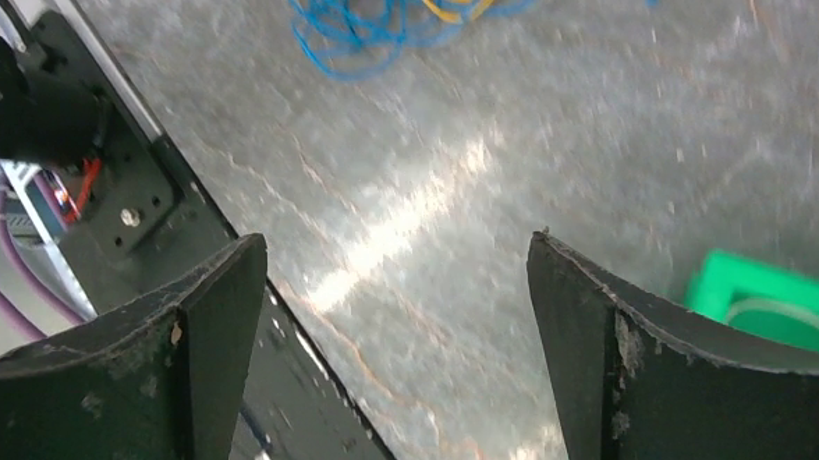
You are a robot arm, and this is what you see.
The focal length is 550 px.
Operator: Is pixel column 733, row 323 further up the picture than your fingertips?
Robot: no
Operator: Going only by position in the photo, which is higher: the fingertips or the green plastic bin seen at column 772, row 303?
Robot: the fingertips
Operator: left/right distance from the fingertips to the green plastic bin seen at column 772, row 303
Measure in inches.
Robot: right by 5.1
